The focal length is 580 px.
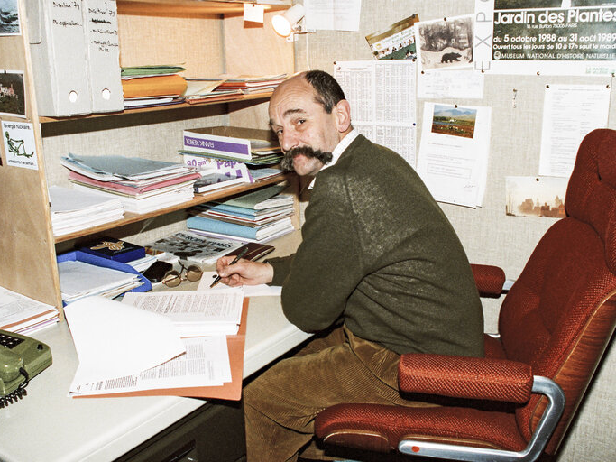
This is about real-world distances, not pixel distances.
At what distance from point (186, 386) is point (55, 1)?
914mm

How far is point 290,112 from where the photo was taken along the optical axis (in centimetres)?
166

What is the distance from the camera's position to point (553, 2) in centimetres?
170

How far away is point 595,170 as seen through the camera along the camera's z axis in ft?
4.52

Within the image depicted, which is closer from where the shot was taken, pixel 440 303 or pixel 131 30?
pixel 440 303

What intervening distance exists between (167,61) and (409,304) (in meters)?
1.24

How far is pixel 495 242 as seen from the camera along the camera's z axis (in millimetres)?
1942

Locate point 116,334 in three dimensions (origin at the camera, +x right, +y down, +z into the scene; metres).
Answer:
(-0.44, 0.24, 1.34)

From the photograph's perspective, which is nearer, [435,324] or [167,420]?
[167,420]

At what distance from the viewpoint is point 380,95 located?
2.05 m

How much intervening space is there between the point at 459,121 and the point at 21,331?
1433 mm

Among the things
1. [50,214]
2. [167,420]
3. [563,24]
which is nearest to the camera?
[167,420]

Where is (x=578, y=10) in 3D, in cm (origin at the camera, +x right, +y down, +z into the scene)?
(77, -63, 168)

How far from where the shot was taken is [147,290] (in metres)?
1.73

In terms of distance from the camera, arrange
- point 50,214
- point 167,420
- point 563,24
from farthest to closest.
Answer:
1. point 563,24
2. point 50,214
3. point 167,420

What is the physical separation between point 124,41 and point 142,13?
0.41 feet

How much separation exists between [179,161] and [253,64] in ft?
1.56

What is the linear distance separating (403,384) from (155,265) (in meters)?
0.95

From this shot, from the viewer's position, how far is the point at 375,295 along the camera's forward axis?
1515mm

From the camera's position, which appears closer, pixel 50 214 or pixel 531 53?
pixel 50 214

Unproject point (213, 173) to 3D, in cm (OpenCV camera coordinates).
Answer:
(-34, -20, 208)

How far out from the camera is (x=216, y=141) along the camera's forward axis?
81.4 inches

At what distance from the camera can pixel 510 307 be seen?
5.30 feet
